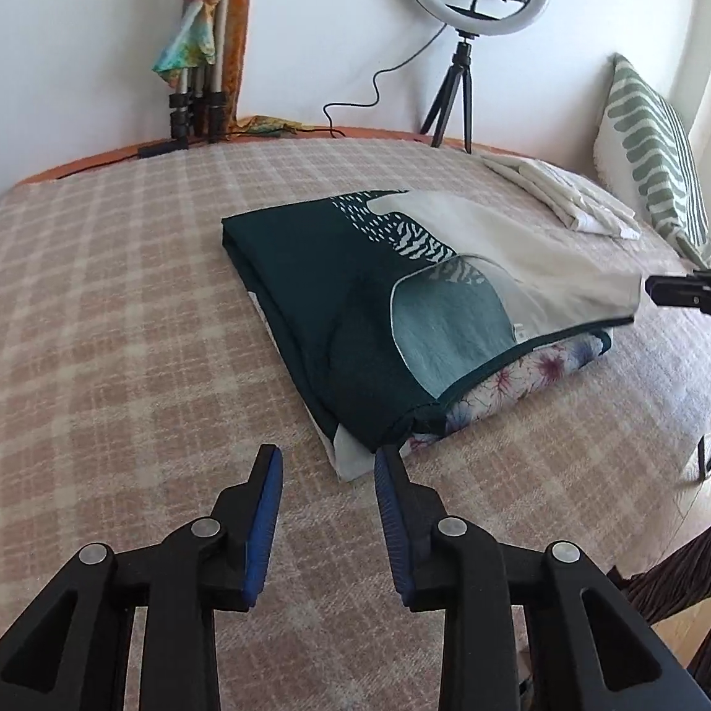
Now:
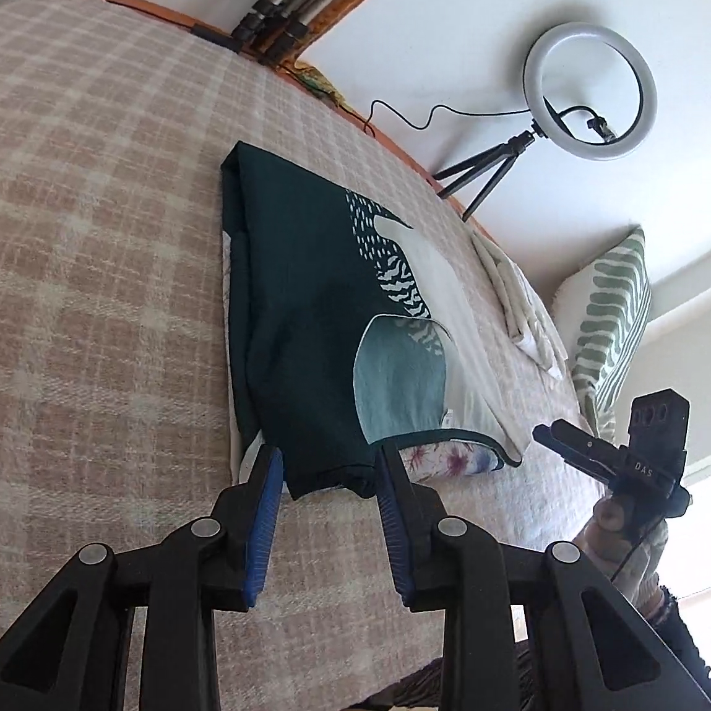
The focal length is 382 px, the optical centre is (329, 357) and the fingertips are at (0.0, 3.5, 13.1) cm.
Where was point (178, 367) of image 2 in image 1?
[258, 409]
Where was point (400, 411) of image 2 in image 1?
[467, 350]
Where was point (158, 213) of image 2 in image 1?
[192, 308]
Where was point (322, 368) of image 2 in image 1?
[373, 352]
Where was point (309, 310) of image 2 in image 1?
[345, 310]
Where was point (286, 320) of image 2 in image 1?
[330, 329]
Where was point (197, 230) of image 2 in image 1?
[229, 303]
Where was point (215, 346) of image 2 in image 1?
[282, 379]
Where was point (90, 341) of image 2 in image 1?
[183, 424]
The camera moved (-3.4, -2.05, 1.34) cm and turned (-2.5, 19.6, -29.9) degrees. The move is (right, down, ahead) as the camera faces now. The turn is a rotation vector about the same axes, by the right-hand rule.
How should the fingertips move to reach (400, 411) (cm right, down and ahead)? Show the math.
Same point in image 1: (467, 350)
Lens distortion: small
Corrected for the turn = (467, 350) rotated by (2.5, -19.6, 29.9) degrees = (327, 368)
Shift in x = 327 - 400 = -73 px
Pixels from centre = 327 - 329 = -2 px
Depth = (focal length * move right - pixels from centre * move ahead) / shift = (382 * (-3.4) - (-2) * 1.34) / (-73) = (-1298.8 - (-2.68)) / (-73) = -1296.12 / (-73) = 17.8 cm
Right of the camera = (x - centre x) * depth / focal length = (400 - 329) * 17.8 / 382 = 3.3 cm
Down from the camera = (y - centre y) * depth / focal length = (411 - 357) * 17.8 / 382 = 2.5 cm
Offset = (right, down, depth) - fingertips = (3.3, 2.5, 17.8) - (0.0, 3.5, 13.1) = (3.3, -1.0, 4.7) cm
Between the fingers? no
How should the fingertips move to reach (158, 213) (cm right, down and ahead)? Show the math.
Same point in image 1: (192, 308)
Lens distortion: too large to triangulate
Estimated depth: about 15.8 cm
Right of the camera: about -8.1 cm
Down from the camera: about -6.8 cm
Offset = (right, down, depth) - fingertips = (-8.1, -6.8, 15.8) - (0.0, 3.5, 13.1) = (-8.1, -10.3, 2.7) cm
Between the fingers? no
